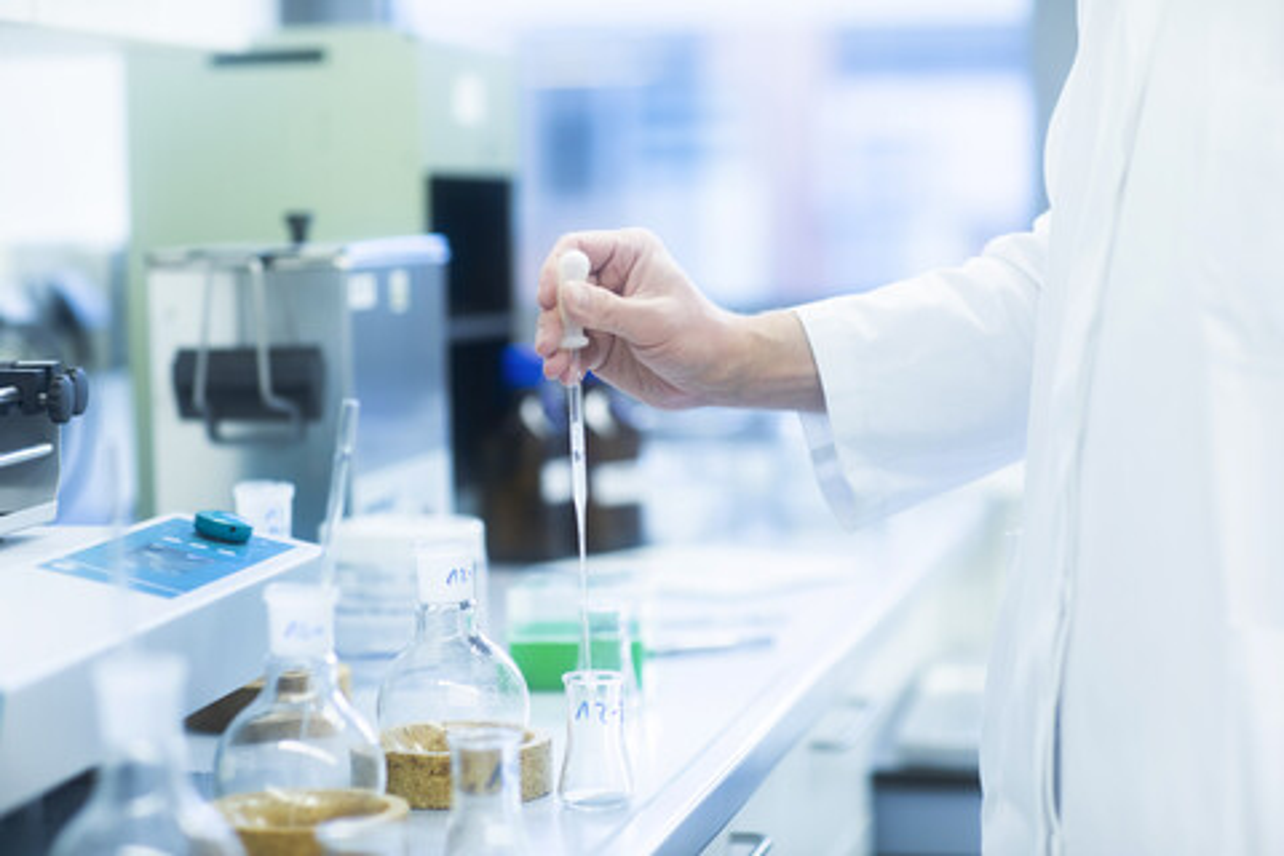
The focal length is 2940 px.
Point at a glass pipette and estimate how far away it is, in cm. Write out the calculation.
Position in the image: (579, 464)
Endpoints: (573, 250), (584, 667)
Apparent span = sqrt((584 - 573)^2 + (667 - 250)^2) = 417 px
Physical span ≈ 22.3 cm
Distance = focal length * physical span / apparent span = 2940 * 22.3 / 417 = 157.2 cm
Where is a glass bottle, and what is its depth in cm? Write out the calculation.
Position in the image: (298, 710)
Endpoints: (295, 787), (303, 587)
Apparent span = sqrt((303 - 295)^2 + (787 - 587)^2) = 200 px
Physical span ≈ 9.3 cm
Distance = focal length * physical span / apparent span = 2940 * 9.3 / 200 = 136.7 cm
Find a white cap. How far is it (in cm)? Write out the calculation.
Position in the image: (571, 274)
Endpoints: (571, 349), (573, 250)
Apparent span = sqrt((573 - 571)^2 + (349 - 250)^2) = 99 px
Physical span ≈ 5.3 cm
Distance = focal length * physical span / apparent span = 2940 * 5.3 / 99 = 157.4 cm
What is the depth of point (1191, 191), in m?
1.482
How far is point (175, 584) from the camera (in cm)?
145.7
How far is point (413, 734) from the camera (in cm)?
149.4
